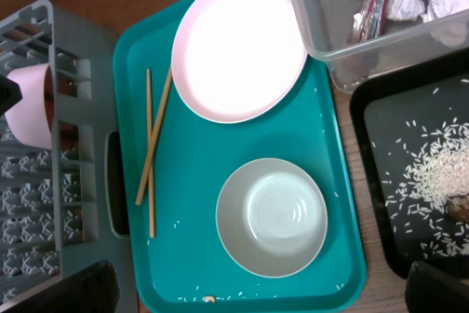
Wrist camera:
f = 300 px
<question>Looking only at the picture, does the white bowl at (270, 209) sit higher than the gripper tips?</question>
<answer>Yes</answer>
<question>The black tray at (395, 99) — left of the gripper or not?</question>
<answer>No</answer>
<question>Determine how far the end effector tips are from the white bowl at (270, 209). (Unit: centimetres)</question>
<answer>25.3 cm</answer>
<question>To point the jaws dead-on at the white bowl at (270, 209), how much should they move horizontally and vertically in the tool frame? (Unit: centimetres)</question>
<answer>1.0 cm right, 11.8 cm down</answer>
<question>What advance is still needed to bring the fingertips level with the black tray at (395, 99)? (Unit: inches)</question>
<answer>9.3 in</answer>
